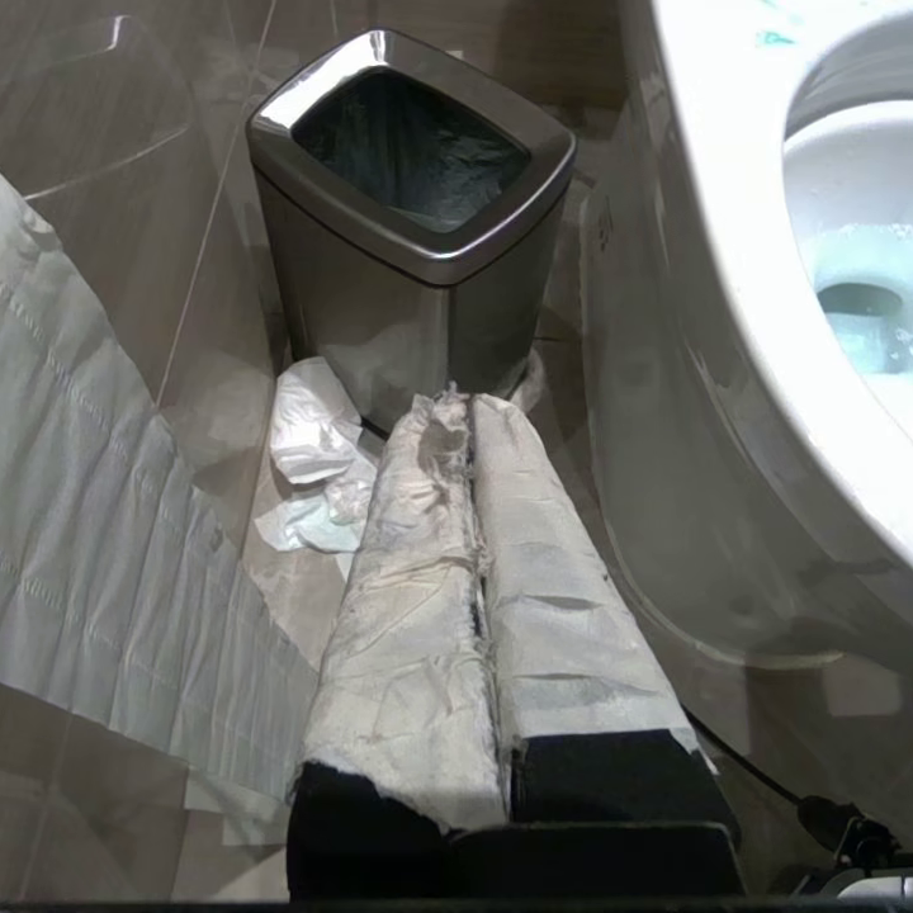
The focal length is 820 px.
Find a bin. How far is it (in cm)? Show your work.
Position in the image: (411, 162)
Edge pixels: (273, 255), (566, 188)
Apparent span = √((566 − 273)² + (255 − 188)²) = 301 px
Real span ≈ 25.0 cm
Depth = focal length × real span ÷ apparent span = 820 × 25.0 ÷ 301 = 68.1 cm
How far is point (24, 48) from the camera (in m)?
0.349
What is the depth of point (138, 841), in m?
0.583
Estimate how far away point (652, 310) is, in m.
0.524
